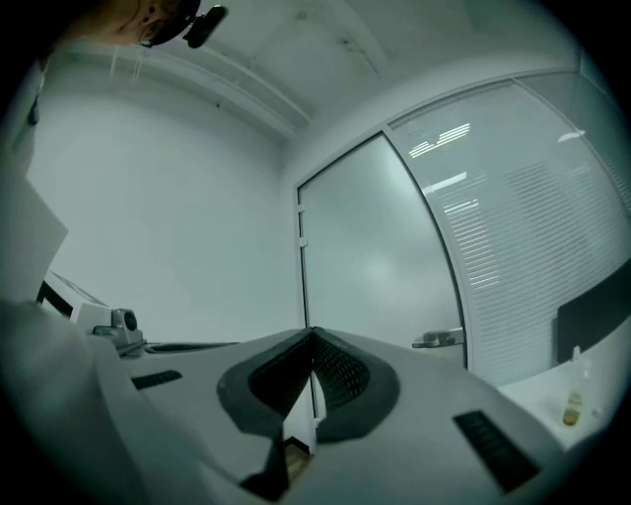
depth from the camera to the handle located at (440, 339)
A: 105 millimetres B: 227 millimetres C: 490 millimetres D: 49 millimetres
C: 490 millimetres
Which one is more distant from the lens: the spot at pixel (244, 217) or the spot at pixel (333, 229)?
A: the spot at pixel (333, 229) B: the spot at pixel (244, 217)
B: the spot at pixel (244, 217)
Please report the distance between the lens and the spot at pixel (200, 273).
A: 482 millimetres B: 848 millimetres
B: 848 millimetres
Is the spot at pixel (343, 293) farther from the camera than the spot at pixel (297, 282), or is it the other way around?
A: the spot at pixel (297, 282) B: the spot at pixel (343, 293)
A: the spot at pixel (297, 282)
